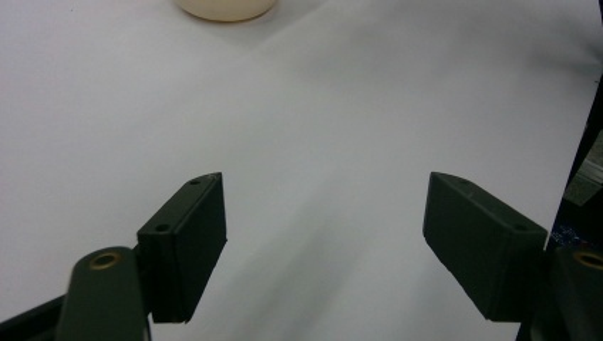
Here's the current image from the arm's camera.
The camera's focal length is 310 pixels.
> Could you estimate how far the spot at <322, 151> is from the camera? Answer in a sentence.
It's about 20.2 centimetres away.
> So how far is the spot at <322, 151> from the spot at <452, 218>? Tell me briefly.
Looks like 12.2 centimetres.
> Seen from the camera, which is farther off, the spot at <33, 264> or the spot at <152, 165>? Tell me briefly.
the spot at <152, 165>
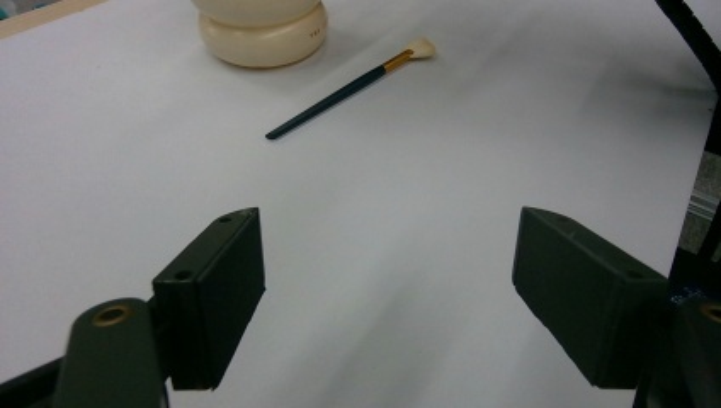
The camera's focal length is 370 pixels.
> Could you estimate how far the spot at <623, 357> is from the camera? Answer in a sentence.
It's about 6.9 centimetres away.
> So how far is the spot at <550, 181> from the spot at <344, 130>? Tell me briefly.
Looks like 13.3 centimetres.
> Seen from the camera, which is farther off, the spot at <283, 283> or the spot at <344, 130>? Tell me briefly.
the spot at <344, 130>
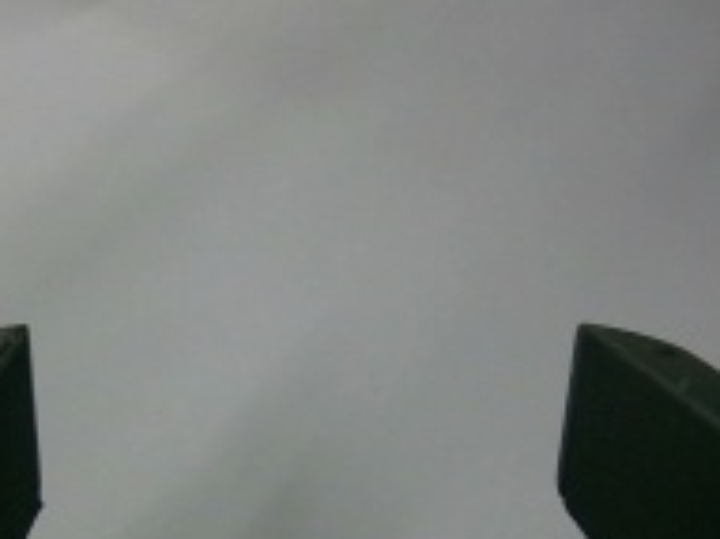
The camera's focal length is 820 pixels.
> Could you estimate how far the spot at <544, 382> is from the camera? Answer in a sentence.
It's about 19.9 centimetres away.
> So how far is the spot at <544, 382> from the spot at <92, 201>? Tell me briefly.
Looks like 12.0 centimetres.
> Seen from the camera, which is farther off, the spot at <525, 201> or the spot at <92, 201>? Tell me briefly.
the spot at <525, 201>
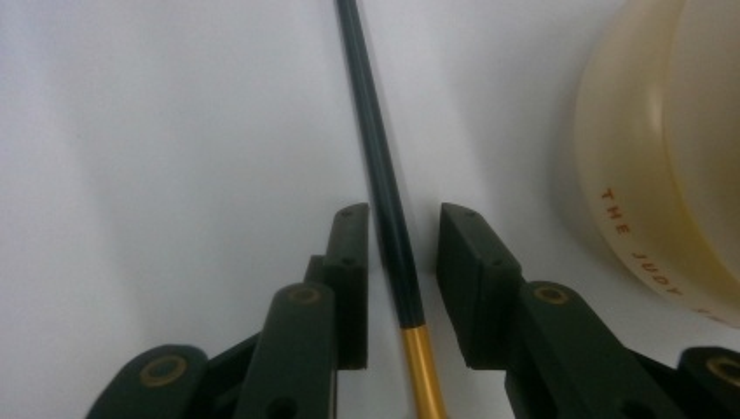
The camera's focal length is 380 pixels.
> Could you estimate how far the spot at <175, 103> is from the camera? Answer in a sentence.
It's about 11.1 centimetres away.
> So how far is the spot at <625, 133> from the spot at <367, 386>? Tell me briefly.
Looks like 9.5 centimetres.
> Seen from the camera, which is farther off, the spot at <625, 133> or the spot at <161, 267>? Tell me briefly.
the spot at <161, 267>
